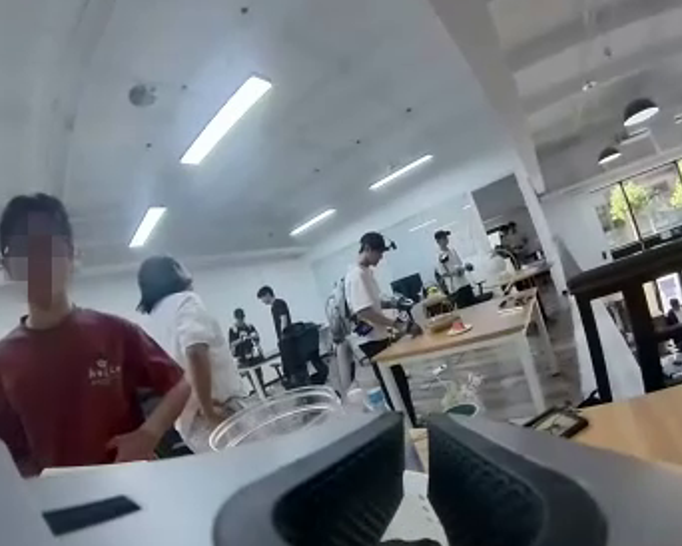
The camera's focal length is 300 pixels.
estimated 3D distance, the spot at pixel column 324, row 56 to the spot at pixel column 341, row 206 ... 3.38 meters
estimated 3D distance, the spot at pixel column 280, row 60 to the spot at pixel column 419, row 72 ... 1.71 meters
estimated 3D distance, the spot at pixel column 355, row 124 to the spot at pixel column 629, row 176 ... 5.25 meters
measured depth of the spot at pixel column 280, row 60 ... 2.70 meters
distance from camera to the spot at pixel column 419, row 72 ... 3.25 meters
camera depth of the spot at pixel column 324, row 56 ... 2.77 meters
the spot at pixel column 373, row 24 distance from viewpoint ... 2.45 meters
